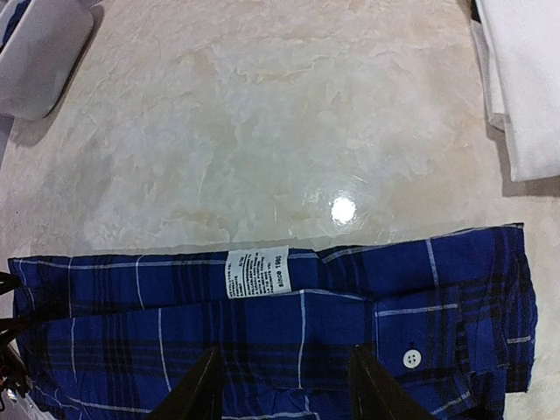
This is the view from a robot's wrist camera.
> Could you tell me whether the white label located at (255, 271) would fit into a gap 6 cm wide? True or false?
true
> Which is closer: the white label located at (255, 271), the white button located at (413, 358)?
the white button
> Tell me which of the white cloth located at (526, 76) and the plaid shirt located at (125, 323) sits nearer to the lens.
the white cloth
